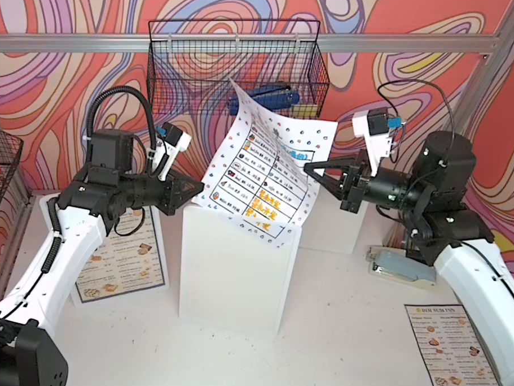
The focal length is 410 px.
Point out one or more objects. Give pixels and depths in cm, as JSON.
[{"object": "yellow item in basket", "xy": [302, 109], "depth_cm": 85.6}]
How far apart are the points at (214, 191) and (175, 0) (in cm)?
42.5
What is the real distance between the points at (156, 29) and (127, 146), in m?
0.414
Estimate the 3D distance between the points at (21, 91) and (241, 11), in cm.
55.8
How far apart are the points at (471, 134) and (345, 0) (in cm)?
47.5
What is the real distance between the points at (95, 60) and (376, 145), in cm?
67.3
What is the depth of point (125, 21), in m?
0.901
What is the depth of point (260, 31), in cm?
92.4
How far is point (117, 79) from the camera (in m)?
1.000
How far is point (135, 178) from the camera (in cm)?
68.3
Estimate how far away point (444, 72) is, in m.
0.984
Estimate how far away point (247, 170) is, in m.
0.781
